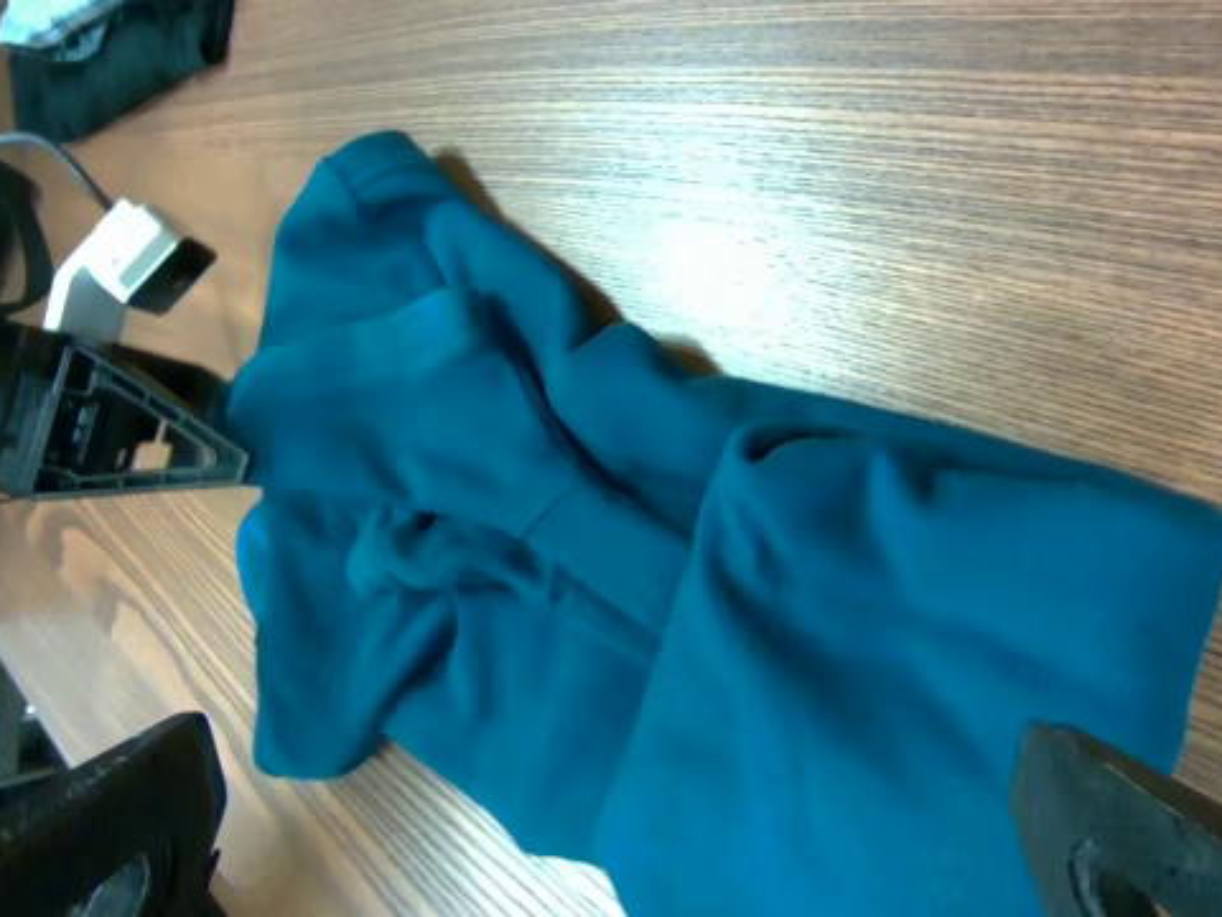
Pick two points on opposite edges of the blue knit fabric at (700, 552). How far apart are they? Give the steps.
Actual span ≈ 18.1 cm
Edges: (562, 853), (776, 388)
Apparent span = sqrt((776 - 562)^2 + (853 - 388)^2) = 512 px
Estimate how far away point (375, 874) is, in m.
0.403
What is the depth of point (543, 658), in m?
0.316
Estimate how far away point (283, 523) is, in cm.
37.8
